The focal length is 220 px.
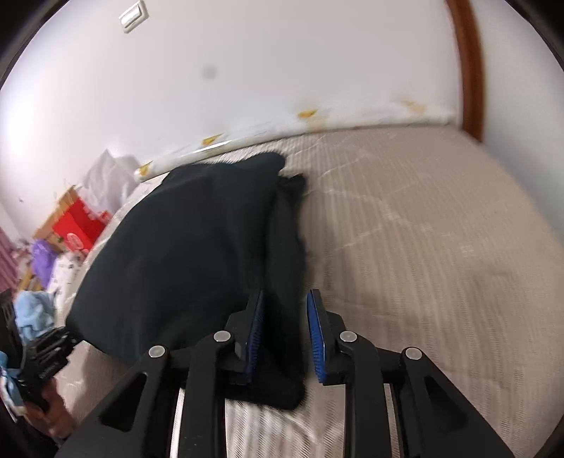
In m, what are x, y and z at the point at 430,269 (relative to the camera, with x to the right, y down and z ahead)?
(0.150, 0.031, 0.195)

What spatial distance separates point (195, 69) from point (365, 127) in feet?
1.398

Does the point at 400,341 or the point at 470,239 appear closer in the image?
the point at 400,341

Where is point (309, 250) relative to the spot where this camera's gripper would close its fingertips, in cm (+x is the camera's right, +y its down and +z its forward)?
(2.4, -2.4, 11.8)

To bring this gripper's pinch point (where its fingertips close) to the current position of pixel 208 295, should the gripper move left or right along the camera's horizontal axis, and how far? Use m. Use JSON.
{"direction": "left", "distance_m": 0.063}

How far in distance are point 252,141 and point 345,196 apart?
0.295m

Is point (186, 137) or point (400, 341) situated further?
point (186, 137)

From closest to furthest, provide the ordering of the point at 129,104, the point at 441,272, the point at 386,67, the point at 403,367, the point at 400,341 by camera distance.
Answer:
the point at 403,367
the point at 400,341
the point at 441,272
the point at 386,67
the point at 129,104

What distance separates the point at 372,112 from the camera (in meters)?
0.413

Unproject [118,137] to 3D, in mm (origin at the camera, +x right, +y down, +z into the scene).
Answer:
(-535, -323, 492)

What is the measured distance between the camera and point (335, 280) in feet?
0.702

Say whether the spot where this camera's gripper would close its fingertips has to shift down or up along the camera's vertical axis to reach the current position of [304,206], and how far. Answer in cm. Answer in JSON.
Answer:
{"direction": "up", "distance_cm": 8.0}

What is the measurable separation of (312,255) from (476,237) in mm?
211

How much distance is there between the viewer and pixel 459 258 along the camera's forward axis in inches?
7.50

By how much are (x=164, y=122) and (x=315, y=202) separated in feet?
1.637

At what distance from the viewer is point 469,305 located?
0.154m

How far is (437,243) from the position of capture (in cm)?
21.1

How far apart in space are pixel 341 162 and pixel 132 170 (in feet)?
2.094

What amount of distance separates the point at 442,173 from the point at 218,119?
0.509 meters

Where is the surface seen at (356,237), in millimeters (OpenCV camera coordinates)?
(80, -2, 246)

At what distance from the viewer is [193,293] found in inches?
6.47

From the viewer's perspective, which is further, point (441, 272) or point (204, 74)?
point (204, 74)

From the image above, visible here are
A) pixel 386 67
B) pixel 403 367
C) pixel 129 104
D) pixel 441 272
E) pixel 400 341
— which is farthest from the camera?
pixel 129 104

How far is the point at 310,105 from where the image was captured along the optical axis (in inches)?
17.73

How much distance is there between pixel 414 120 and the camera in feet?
1.255

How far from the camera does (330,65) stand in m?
0.371

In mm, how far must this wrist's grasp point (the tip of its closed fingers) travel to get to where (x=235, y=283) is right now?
57
